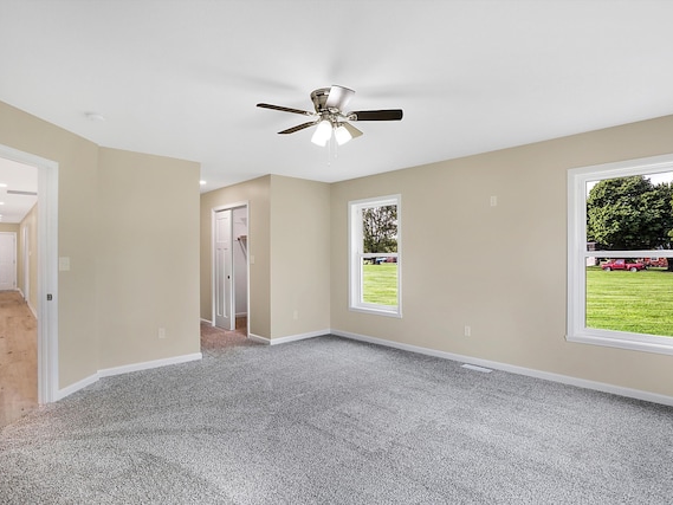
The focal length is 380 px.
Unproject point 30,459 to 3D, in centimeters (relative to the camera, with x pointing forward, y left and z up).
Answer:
(239, 194, -131)

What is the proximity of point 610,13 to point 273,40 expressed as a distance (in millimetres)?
1720

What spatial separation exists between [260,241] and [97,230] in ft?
7.09

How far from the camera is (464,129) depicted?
3.55 metres

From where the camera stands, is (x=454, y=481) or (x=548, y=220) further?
(x=548, y=220)

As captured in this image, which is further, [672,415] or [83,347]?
[83,347]

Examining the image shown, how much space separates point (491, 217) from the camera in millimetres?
4322

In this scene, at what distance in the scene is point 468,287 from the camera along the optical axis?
4519 millimetres

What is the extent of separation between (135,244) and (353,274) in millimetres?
3038

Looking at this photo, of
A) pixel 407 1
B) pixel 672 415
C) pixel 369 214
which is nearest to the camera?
pixel 407 1

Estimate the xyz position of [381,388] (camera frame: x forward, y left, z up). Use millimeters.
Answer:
(3667, -440, -1329)

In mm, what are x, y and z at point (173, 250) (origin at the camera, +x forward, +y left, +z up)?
(4582, 1985, 29)

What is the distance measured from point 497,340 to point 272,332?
9.85ft

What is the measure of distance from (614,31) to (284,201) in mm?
4308

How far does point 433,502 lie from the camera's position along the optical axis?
197 centimetres

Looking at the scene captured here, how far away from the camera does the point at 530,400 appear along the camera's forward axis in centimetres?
334

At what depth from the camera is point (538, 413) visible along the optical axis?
3061 millimetres

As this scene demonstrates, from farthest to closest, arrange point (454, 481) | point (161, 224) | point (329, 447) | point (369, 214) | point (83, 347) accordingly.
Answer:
point (369, 214)
point (161, 224)
point (83, 347)
point (329, 447)
point (454, 481)

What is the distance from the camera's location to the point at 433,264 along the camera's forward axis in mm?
4873

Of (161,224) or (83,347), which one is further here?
(161,224)

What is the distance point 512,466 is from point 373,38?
104 inches

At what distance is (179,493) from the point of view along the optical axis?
6.70 ft

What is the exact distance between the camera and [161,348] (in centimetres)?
447
